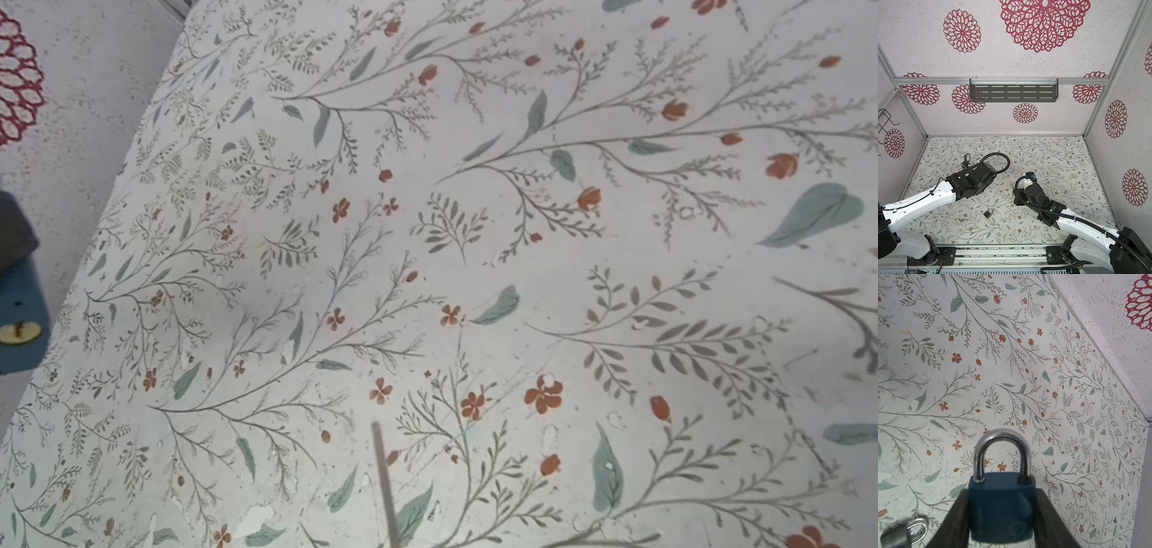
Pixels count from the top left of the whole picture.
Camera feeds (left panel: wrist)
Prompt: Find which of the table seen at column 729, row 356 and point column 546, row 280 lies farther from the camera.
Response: point column 546, row 280

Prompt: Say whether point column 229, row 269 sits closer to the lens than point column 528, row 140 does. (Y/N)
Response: N

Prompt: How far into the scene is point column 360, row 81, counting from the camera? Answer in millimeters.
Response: 423

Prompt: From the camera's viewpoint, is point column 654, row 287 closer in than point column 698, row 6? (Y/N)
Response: Y

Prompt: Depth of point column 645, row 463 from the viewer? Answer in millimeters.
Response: 204

